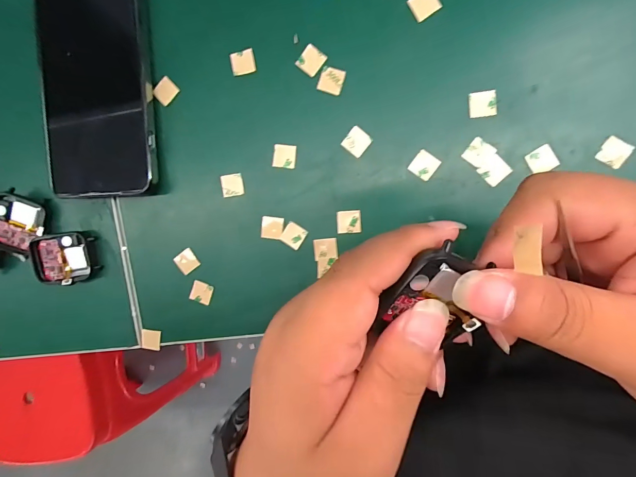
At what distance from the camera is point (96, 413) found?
2.067 feet

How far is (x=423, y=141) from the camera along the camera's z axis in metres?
0.22

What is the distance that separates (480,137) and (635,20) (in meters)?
0.11

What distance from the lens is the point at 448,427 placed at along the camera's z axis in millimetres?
236

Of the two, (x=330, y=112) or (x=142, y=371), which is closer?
(x=330, y=112)

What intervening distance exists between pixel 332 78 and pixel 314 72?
0.01m

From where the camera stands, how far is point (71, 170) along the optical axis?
0.24m

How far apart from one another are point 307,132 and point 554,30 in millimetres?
163

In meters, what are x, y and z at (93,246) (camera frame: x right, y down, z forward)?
(-0.169, 0.006, 0.254)

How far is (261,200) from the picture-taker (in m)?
0.24

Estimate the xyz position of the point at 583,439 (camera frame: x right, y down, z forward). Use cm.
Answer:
(17.3, 13.1, 21.9)

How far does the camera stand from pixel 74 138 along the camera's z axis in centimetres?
23.3

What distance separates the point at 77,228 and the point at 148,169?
0.271 ft

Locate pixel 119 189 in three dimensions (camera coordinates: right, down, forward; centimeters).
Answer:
(-13.8, -3.4, 23.3)

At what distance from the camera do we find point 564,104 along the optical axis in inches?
8.22

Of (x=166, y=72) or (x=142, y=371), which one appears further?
(x=142, y=371)

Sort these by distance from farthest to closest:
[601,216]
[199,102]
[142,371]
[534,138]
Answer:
1. [142,371]
2. [199,102]
3. [534,138]
4. [601,216]

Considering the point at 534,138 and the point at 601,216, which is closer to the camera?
the point at 601,216

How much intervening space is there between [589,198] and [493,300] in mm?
47

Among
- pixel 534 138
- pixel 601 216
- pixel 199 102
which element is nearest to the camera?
pixel 601 216

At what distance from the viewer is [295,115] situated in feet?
0.76

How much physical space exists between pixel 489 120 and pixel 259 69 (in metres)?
0.16

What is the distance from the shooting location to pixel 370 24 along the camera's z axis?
0.710 ft
